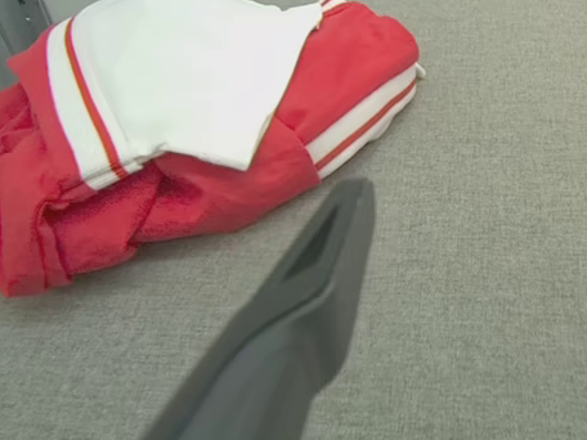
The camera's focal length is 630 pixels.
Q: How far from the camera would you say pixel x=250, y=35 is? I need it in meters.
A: 0.303 meters
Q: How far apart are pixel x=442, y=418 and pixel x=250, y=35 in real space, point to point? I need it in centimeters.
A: 19.2 centimeters
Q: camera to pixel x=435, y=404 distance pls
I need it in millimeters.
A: 210 millimeters
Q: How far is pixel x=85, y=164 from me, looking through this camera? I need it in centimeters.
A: 25.4 centimeters
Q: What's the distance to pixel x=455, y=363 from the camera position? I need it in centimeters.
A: 21.7 centimeters
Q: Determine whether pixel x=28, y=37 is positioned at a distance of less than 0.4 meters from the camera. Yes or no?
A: No
